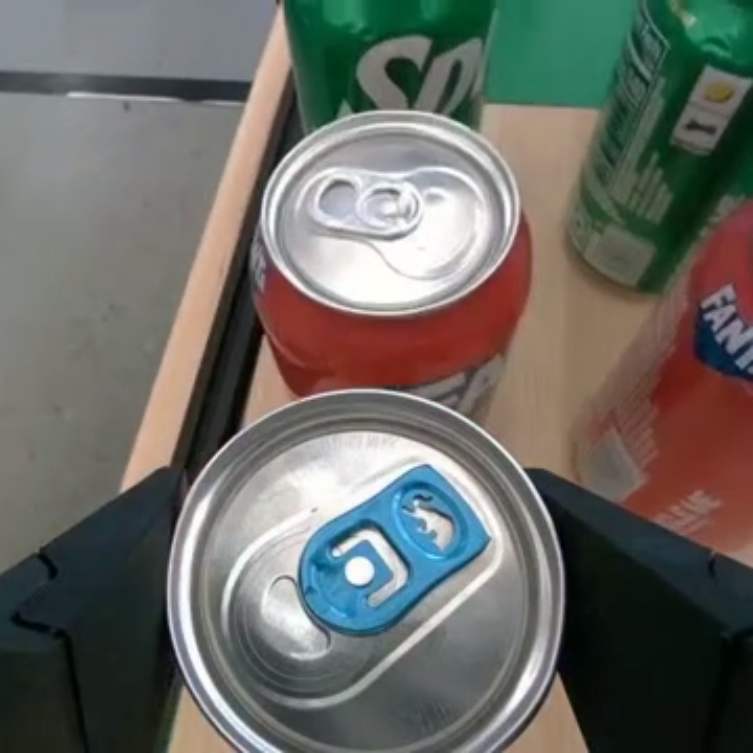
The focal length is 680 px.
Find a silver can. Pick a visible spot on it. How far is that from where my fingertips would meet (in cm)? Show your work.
Where the fingertips would meet: pixel (354, 502), depth ~ 11.0 cm
Silver can: pixel (364, 567), depth ~ 9.7 cm
Ahead = object depth - fingertip depth = 9.7 - 11.0 = -1.3 cm
Right of the fingertips ~ 0.0 cm
Down from the fingertips ~ 0.7 cm
Total distance = sqrt(ahead**2 + right**2 + down**2) = sqrt((-1.3)**2 + 0.0**2 + 0.7**2) = 1.5 cm
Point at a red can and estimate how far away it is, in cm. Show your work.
Position in the image: (394, 237)
Edge pixels: (255, 241), (529, 272)
Size in pixels = sqrt((529 - 255)**2 + (272 - 241)**2) = 276 px
True size ~ 6.2 cm
Distance from the camera = focal length * true size / size in pixels = 680 * 6.2 / 276 = 15.3 cm
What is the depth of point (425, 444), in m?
0.101
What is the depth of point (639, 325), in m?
0.269
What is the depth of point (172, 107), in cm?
162.2
